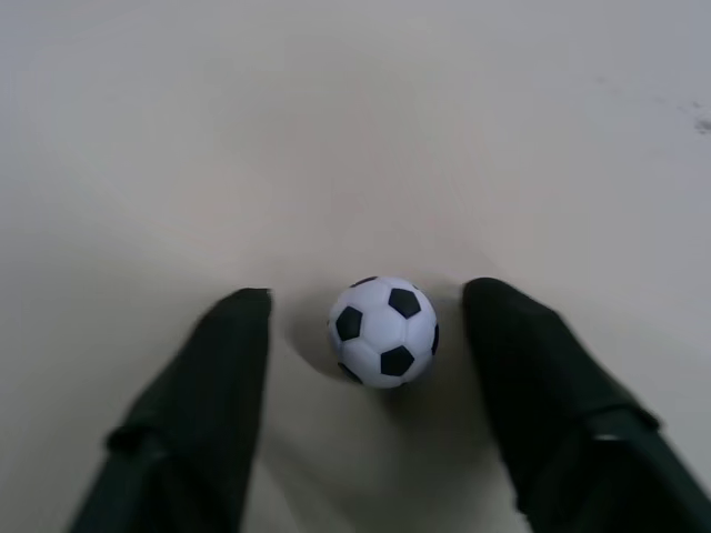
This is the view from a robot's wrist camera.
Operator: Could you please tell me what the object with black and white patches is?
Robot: It is a miniature soccer ball.
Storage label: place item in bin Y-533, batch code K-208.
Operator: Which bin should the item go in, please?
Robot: Bin Y-533.
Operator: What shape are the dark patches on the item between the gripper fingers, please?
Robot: They are pentagons.
Operator: Range to the spot at 617,392? Answer in millimetres.
Robot: Looks like 65 mm.
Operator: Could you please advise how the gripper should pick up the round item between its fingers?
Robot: Please close both fingers evenly and gently around its middle so that it doesn't roll away.
